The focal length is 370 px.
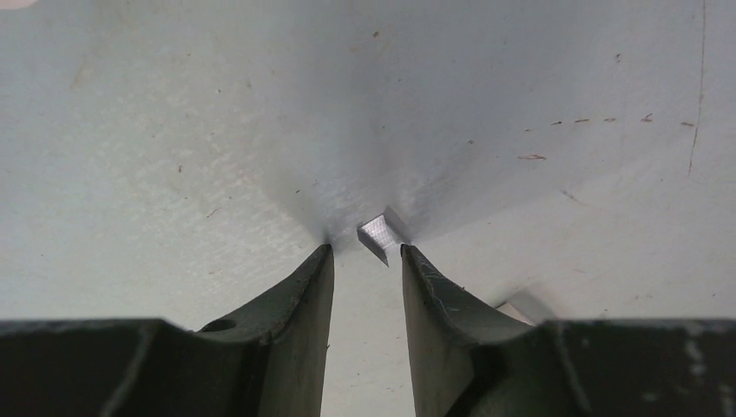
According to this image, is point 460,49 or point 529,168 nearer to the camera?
point 460,49

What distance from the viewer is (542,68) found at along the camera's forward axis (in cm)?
11.5

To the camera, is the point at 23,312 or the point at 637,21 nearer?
the point at 637,21

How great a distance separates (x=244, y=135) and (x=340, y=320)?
0.108m

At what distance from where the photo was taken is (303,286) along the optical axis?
0.327ft

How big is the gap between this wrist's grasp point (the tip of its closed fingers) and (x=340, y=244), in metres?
0.011

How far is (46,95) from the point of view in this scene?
3.79 inches

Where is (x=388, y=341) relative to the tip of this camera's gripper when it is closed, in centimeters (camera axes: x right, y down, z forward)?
(1.2, 5.5, 5.6)

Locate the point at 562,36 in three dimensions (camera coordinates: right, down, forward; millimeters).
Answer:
(57, -51, 109)

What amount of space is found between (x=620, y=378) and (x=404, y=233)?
122 mm

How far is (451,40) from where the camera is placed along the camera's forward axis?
10.4cm

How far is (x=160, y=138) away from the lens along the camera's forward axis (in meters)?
0.109

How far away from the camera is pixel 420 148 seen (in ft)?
0.415

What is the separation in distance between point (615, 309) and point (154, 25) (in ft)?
0.872

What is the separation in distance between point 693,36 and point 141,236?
194 millimetres

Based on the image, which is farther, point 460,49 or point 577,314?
point 577,314

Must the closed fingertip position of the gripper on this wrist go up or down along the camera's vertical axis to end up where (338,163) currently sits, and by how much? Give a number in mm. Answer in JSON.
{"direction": "up", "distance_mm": 33}

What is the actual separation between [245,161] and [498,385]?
99 mm

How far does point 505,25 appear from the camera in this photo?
0.104 metres

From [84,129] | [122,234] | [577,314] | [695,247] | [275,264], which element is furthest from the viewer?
[577,314]

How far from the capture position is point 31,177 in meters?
0.110

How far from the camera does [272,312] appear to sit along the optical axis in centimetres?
8.2

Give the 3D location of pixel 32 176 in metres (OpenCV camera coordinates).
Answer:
(-0.101, -0.010, 0.110)

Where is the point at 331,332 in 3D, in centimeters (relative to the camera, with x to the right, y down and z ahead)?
(-1.9, 6.3, 19.1)

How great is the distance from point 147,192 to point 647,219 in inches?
8.21

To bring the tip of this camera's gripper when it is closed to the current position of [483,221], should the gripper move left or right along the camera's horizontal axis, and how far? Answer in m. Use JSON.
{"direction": "right", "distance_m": 0.049}

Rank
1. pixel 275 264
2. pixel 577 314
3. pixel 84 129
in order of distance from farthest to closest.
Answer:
pixel 577 314
pixel 275 264
pixel 84 129
